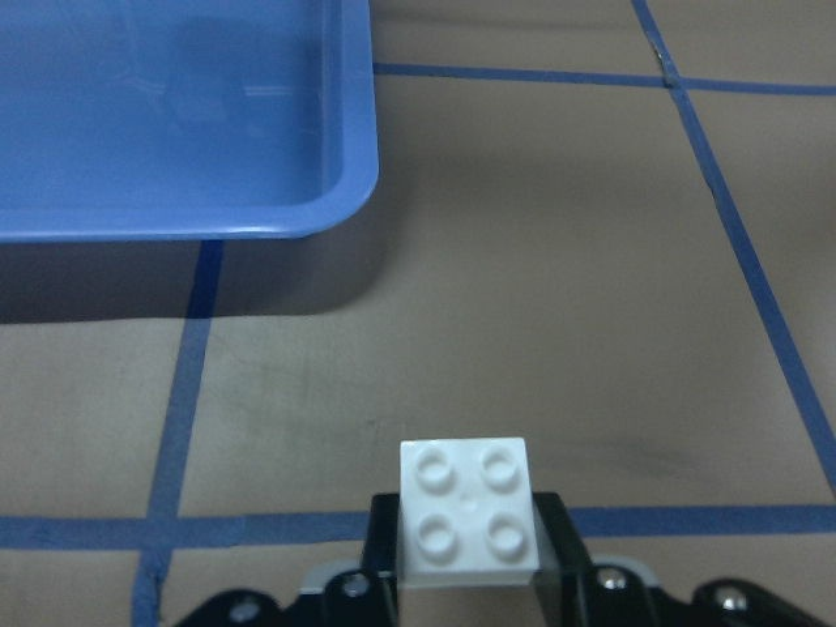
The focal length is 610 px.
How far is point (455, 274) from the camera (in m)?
0.26
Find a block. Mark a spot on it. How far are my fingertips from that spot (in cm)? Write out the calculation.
Where the fingertips would meet: at (465, 532), depth ≈ 16.0 cm
Block: at (465, 489), depth ≈ 14.7 cm
Forward = object depth - fingertip depth = 14.7 - 16.0 = -1.3 cm
Right of the fingertips ≈ -0.1 cm
Down from the fingertips ≈ -1.5 cm
Total distance = √(forward² + right² + down²) = √((-1.3)² + (-0.1)² + (-1.5)²) = 2.0 cm
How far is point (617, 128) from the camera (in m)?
0.32
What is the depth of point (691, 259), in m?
0.28
